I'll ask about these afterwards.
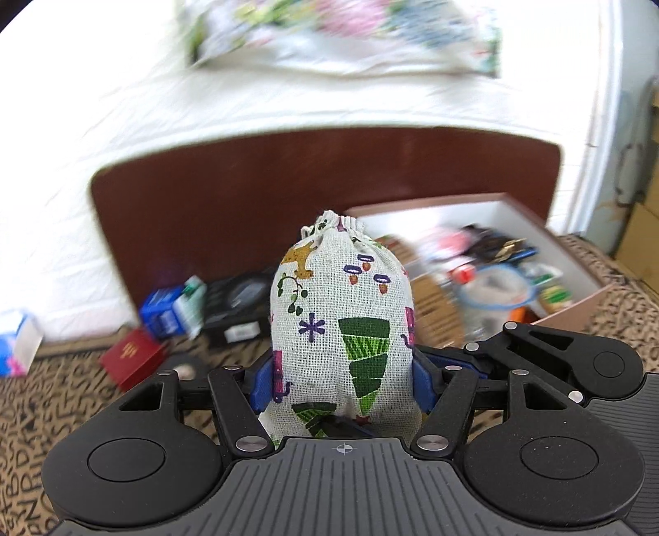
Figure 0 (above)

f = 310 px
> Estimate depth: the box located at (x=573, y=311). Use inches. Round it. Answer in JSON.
{"value_in": 11}
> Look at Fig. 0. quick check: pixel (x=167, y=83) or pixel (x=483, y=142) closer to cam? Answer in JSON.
{"value": "pixel (x=167, y=83)"}
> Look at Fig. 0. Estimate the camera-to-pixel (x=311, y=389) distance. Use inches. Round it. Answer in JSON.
{"value_in": 5}
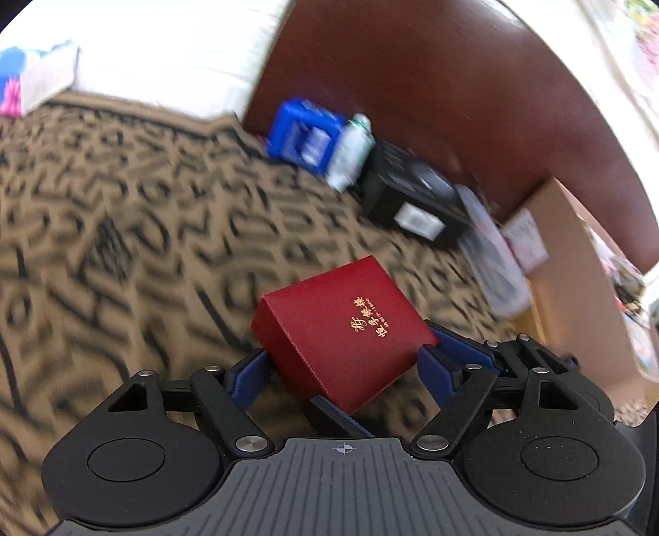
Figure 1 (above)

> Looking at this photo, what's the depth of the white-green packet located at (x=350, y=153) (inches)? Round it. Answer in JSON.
{"value_in": 10}
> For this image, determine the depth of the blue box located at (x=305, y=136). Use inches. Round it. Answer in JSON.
{"value_in": 10}
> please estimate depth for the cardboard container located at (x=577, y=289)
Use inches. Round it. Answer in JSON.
{"value_in": 10}
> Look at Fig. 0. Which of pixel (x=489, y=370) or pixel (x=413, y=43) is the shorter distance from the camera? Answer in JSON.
{"value": "pixel (x=489, y=370)"}
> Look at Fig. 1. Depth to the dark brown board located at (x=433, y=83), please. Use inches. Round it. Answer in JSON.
{"value_in": 10}
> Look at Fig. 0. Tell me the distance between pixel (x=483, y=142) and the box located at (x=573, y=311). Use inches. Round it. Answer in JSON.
{"value_in": 12}
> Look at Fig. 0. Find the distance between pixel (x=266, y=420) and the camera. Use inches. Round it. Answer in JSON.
{"value_in": 5}
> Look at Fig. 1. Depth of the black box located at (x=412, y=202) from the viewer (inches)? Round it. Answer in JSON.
{"value_in": 10}
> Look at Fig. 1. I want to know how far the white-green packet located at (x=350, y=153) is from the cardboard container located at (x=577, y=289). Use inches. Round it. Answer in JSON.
{"value_in": 11}
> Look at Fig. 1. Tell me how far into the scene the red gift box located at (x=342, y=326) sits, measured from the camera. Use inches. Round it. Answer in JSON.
{"value_in": 6}
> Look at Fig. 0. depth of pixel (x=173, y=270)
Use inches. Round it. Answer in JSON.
{"value_in": 16}
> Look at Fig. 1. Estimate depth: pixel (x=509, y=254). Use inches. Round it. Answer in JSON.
{"value_in": 11}
